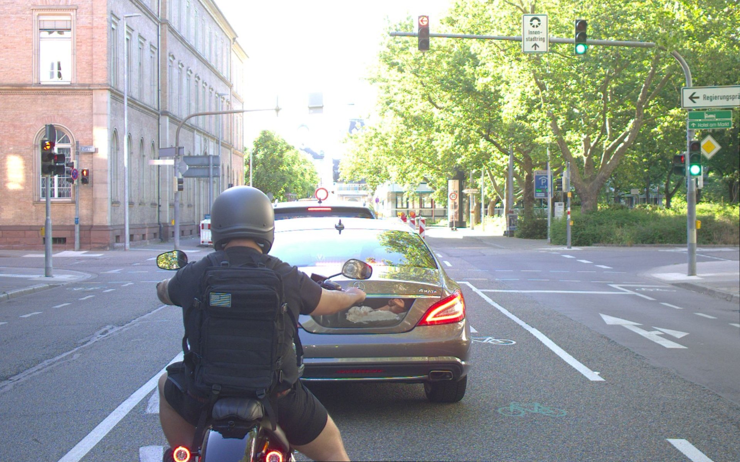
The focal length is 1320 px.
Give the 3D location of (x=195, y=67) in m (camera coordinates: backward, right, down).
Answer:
(-67.14, -8.71, -8.04)

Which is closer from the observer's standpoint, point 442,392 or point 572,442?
point 572,442

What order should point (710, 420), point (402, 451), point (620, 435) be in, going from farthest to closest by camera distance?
1. point (710, 420)
2. point (620, 435)
3. point (402, 451)

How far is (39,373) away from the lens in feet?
41.4

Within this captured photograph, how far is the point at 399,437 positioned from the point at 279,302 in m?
4.10

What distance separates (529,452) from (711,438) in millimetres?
1410

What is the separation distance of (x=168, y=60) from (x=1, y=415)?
168 feet

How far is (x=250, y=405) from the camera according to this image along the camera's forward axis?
16.0ft

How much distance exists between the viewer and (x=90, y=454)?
326 inches

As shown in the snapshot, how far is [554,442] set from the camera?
876cm

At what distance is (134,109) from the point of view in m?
51.4

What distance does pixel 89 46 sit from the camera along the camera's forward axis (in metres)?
48.3

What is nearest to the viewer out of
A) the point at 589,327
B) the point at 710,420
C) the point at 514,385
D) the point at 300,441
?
the point at 300,441

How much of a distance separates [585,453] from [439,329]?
1.53m

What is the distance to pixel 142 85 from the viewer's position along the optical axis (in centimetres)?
5383

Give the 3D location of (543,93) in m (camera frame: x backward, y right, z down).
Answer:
(-55.37, 7.37, -5.53)

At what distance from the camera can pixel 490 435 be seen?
8.98 m

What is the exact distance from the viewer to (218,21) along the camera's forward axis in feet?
251

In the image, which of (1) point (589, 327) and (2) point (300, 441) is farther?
(1) point (589, 327)

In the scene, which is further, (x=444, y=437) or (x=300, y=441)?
(x=444, y=437)

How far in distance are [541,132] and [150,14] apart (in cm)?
2297

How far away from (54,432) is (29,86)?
134ft

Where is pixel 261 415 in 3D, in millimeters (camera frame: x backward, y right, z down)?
(-4848, -390, 691)
